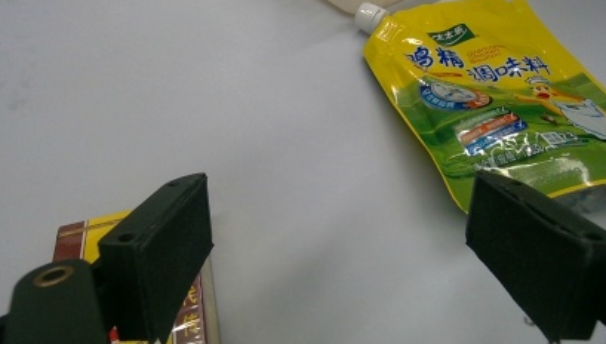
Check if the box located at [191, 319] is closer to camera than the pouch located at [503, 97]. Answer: yep
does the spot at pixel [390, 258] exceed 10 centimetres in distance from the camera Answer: yep
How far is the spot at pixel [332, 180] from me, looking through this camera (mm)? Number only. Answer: 184
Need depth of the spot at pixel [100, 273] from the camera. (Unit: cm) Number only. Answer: 6.5
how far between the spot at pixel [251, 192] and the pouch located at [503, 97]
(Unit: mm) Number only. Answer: 157
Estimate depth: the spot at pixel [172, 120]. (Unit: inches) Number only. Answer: 8.4
